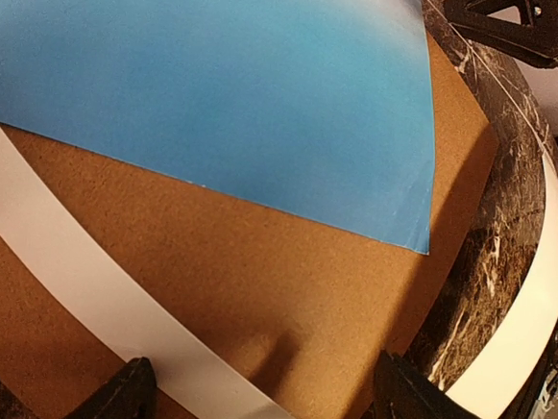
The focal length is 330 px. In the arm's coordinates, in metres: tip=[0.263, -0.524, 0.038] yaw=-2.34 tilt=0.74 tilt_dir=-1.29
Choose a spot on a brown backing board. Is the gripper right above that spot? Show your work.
Brown backing board: at (299, 300)
Going straight down, the gripper lands at: (244, 361)
Error right in the picture ≈ 0.022 m
Error up in the picture ≈ 0.022 m
Picture right, in the arm's axes = (cos(yaw), sin(yaw)) = (cos(-2.34), sin(-2.34)) = (-0.696, -0.718)
Picture up, in the arm's axes = (-sin(yaw), cos(yaw)) = (0.718, -0.696)
Move = error right × picture right + error up × picture up = 0.022 × (-0.696, -0.718) + 0.022 × (0.718, -0.696) = (0.000, -0.031) m
New position = tip + move = (0.263, -0.524) + (0.000, -0.031) = (0.263, -0.555) m
Distance to move = √(0.000² + (-0.031)²) = 0.031 m
Lined up (within 0.02 m)? 0.031 ≥ 0.02, so no
